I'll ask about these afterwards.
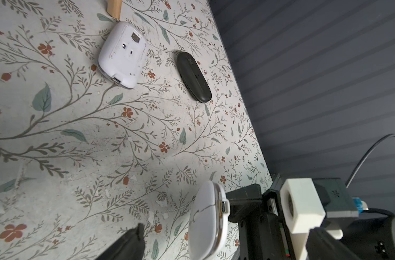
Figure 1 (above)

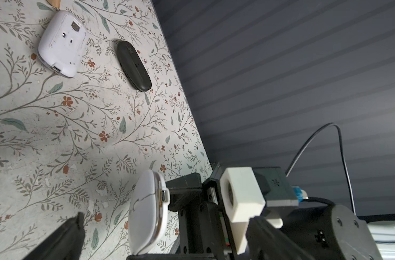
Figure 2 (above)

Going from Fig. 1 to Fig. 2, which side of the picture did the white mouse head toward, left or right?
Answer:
Left
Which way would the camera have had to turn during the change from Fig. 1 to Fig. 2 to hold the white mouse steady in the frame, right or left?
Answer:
Left
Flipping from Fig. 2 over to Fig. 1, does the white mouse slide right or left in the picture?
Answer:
Right
